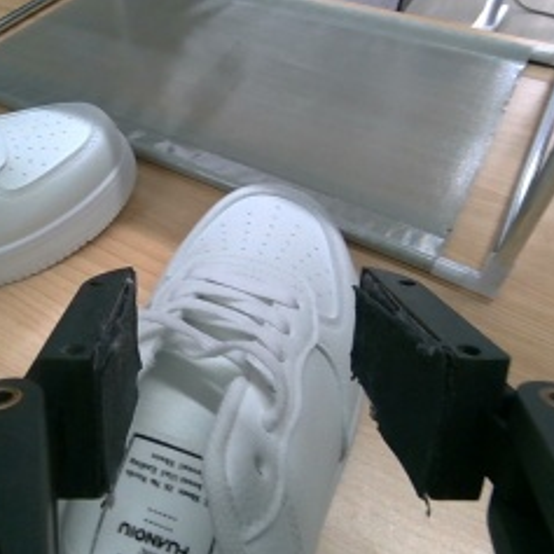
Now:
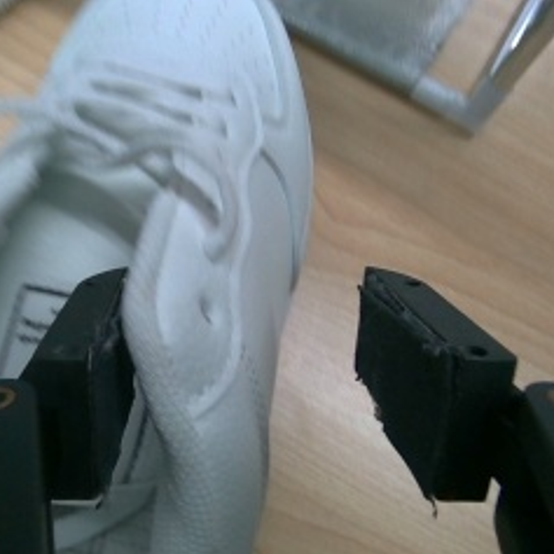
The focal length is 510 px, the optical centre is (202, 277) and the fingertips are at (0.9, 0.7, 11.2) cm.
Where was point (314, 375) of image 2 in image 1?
[382, 525]
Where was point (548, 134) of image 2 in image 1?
out of view
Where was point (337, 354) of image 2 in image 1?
[401, 505]
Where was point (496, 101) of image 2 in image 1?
[506, 270]
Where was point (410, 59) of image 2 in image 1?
[425, 244]
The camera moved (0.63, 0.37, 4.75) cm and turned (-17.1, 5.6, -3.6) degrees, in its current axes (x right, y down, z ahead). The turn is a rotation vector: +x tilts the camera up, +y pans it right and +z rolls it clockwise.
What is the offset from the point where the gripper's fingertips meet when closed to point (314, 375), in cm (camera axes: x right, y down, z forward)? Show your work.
In image 1: (382, 525)
Lens distortion: small, but the point shifts too little to triangulate reliably
Depth: about 19.0 cm
Right of the camera = (x - centre x) * depth / focal length = (314 - 202) * 19.0 / 510 = 4.2 cm
Down from the camera = (y - centre y) * depth / focal length = (375 - 277) * 19.0 / 510 = 3.7 cm
From the fingertips = (right, down, depth) - fingertips = (4.2, 3.7, 19.0) - (0.9, 0.7, 11.2) = (3.3, 3.0, 7.8) cm
Between the fingers? no
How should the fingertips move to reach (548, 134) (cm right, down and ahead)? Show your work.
In image 1: out of view, so can't triangulate
Depth: about 23.6 cm
Right of the camera: about 16.2 cm
Down from the camera: about -6.7 cm
From the fingertips = (right, down, depth) - fingertips = (16.2, -6.7, 23.6) - (0.9, 0.7, 11.2) = (15.3, -7.4, 12.4) cm
Between the fingers? no
